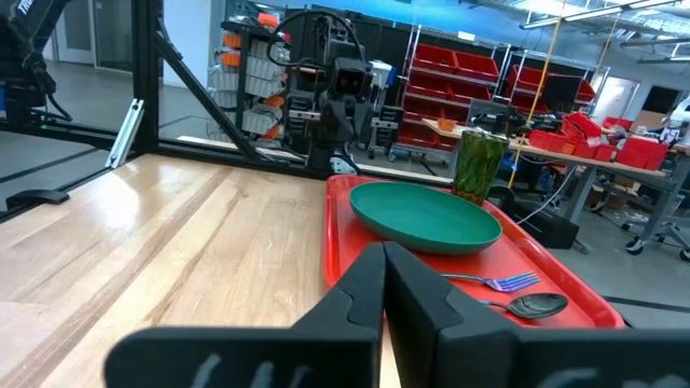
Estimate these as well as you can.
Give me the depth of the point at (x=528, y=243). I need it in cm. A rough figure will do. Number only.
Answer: 57
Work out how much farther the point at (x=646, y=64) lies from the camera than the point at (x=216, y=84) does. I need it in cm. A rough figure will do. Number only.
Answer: 206
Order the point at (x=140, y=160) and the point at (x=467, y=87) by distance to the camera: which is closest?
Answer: point at (x=140, y=160)
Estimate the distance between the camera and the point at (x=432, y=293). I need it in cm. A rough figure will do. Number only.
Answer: 7
